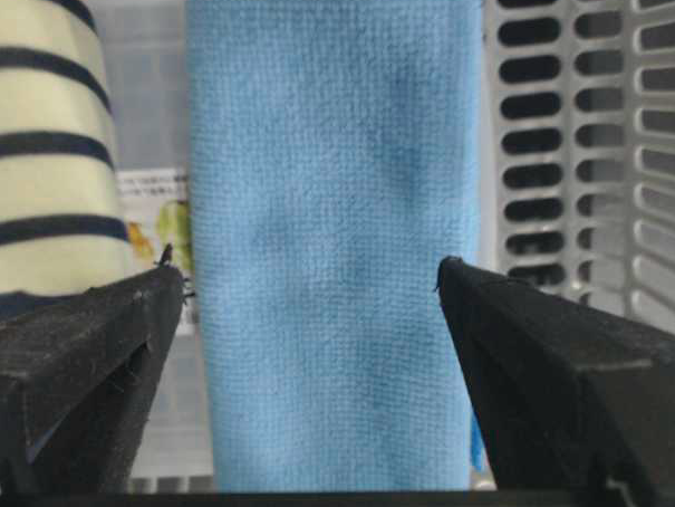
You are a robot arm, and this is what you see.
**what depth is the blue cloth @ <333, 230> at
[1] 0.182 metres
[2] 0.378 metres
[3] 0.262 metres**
[1] 0.182 metres

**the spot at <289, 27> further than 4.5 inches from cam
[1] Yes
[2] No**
[1] Yes

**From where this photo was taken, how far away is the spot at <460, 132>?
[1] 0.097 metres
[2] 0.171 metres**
[2] 0.171 metres

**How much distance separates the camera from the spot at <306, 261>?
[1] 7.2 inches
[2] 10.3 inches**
[1] 7.2 inches

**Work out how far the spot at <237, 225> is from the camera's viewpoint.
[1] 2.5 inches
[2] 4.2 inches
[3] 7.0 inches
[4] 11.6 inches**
[3] 7.0 inches

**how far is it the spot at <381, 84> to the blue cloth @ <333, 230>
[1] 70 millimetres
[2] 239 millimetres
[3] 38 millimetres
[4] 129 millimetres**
[3] 38 millimetres

